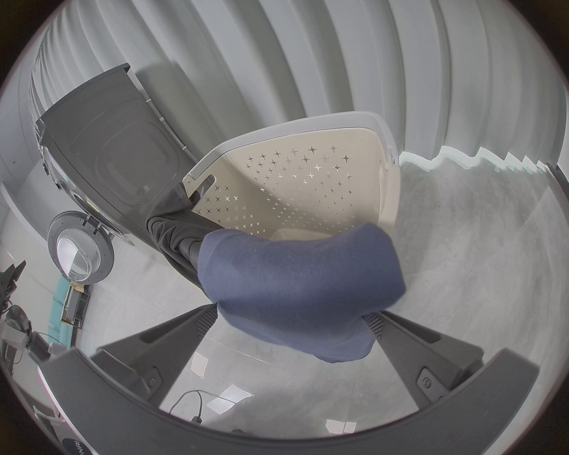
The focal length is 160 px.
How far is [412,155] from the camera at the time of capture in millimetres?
536

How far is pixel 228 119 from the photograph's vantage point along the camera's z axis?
545 mm

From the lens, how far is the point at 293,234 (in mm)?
546

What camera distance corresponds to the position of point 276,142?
29.5cm

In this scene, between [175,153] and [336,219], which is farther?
[175,153]

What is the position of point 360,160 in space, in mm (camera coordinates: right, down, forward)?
(128, -114, 236)

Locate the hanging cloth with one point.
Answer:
[298, 286]

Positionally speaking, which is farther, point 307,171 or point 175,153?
point 175,153

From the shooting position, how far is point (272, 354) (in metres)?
0.347

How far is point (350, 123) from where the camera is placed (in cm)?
20.1

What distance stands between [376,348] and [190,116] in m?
1.037

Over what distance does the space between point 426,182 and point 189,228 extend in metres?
0.760

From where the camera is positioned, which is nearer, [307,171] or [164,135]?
[307,171]

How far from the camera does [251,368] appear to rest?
0.336m

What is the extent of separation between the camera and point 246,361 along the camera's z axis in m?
0.352

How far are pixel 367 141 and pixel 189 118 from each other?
0.743 meters

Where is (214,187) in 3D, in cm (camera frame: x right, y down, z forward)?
(-17.9, -10.2, 37.3)

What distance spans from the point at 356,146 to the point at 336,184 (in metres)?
0.103
